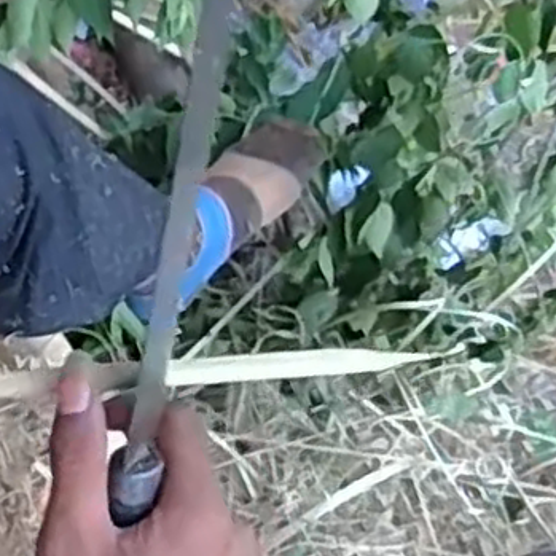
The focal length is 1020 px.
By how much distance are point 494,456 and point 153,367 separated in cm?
89.5

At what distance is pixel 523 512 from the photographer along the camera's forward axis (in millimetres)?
1184

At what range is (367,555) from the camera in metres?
1.140

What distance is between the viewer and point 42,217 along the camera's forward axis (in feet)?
1.689

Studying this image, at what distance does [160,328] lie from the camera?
13.79 inches

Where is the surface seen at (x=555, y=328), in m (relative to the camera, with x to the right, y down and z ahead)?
(0.342, 0.063, 1.339)

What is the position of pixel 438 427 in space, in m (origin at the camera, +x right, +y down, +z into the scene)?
(0.177, 0.168, 1.183)

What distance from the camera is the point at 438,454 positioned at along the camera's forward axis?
1.169 meters

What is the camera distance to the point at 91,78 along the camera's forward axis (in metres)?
1.361

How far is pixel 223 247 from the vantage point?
0.854 m

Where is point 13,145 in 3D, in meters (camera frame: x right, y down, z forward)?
(-0.122, -0.061, 0.457)

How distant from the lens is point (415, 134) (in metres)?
0.835

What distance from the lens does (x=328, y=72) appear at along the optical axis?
105.4 cm
